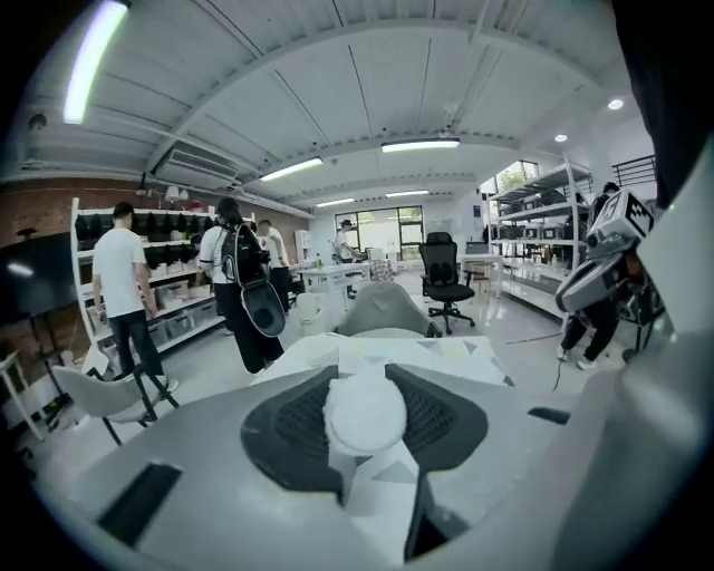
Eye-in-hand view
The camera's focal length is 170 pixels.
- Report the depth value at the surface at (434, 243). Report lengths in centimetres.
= 211.5
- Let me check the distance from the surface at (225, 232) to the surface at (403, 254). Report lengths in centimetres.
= 516.9
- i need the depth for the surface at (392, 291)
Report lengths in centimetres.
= 97.2
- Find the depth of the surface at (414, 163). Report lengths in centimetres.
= 335.7
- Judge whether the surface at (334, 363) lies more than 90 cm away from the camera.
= no
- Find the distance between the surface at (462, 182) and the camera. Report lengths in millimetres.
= 3970
